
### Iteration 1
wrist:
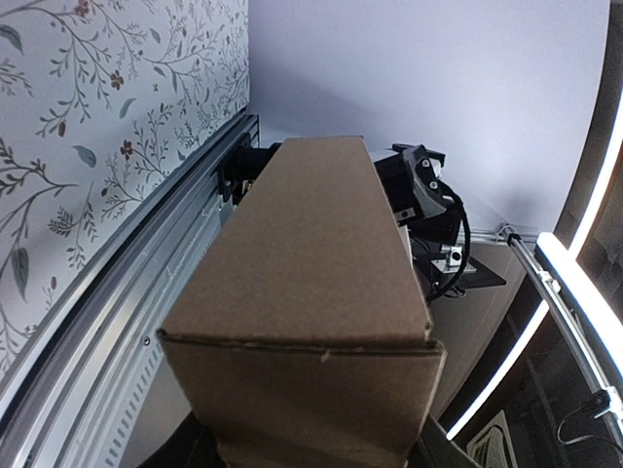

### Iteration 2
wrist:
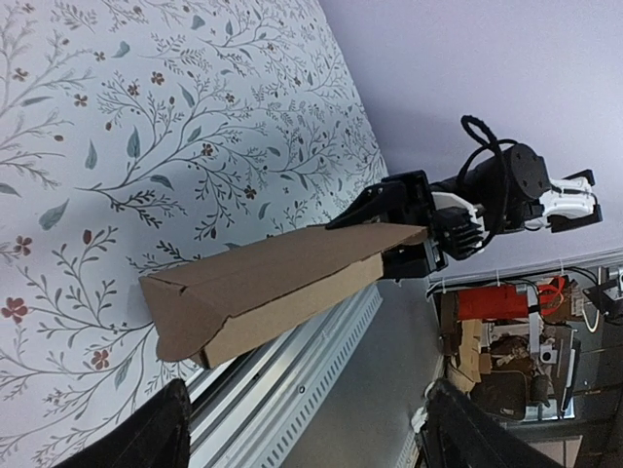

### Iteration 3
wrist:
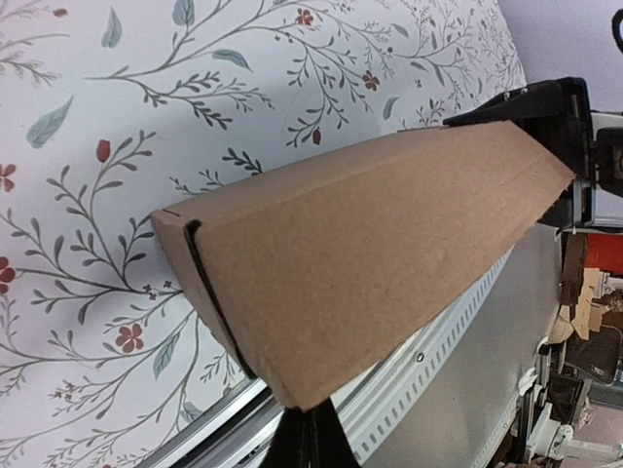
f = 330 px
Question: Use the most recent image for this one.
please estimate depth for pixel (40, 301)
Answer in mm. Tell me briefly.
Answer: About 123mm from the camera.

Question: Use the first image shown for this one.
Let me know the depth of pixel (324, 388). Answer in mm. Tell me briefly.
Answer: Roughly 55mm from the viewpoint.

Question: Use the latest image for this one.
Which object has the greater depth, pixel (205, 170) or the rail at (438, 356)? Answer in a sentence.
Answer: The rail at (438, 356), it's more distant.

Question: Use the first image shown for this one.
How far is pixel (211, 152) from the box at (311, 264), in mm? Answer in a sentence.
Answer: They're about 468mm apart.

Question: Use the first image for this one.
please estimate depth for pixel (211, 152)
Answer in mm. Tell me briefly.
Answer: Around 495mm.

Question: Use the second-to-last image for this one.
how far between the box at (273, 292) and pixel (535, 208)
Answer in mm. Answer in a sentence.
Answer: That's roughly 353mm.

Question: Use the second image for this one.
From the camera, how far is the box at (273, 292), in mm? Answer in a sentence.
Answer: The depth is 168mm.

